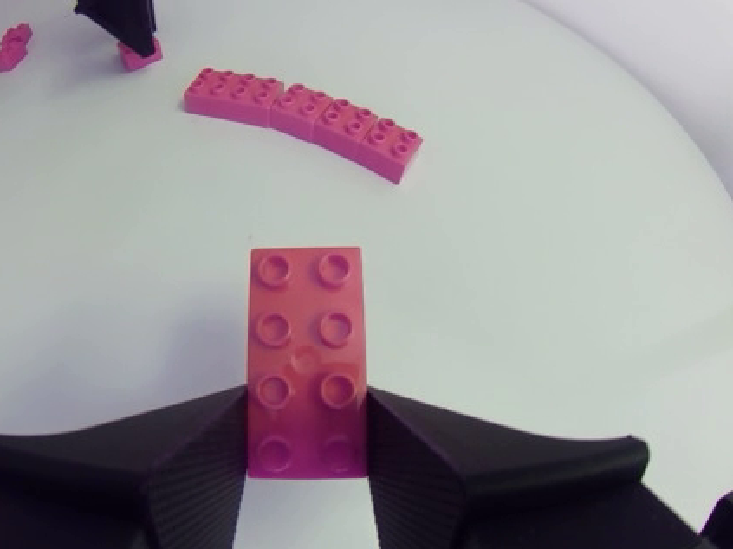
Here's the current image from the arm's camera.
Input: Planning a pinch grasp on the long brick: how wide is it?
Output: Approximately 3.2cm.
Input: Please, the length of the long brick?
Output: 6.6cm, roughly.
